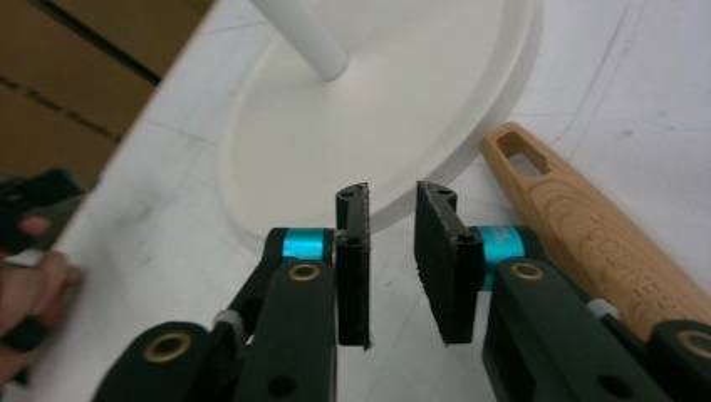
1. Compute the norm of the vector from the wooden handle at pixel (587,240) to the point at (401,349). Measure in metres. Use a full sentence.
The 3D distance between the wooden handle at pixel (587,240) and the point at (401,349) comes to 0.068 metres.
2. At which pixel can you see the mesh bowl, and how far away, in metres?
I don't see the mesh bowl anywhere in the frame.
